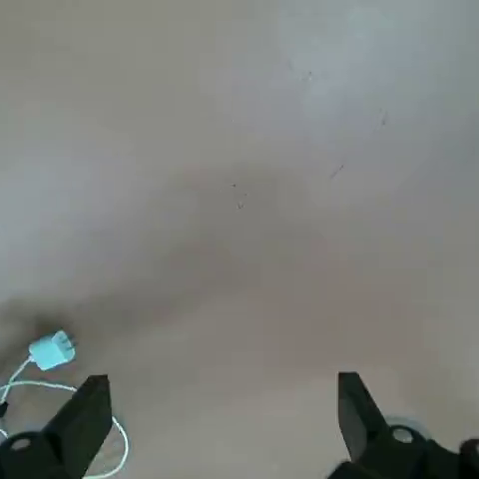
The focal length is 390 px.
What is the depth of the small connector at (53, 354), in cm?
54.8
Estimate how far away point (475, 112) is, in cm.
43.6
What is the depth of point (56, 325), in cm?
54.7
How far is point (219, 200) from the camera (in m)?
0.48
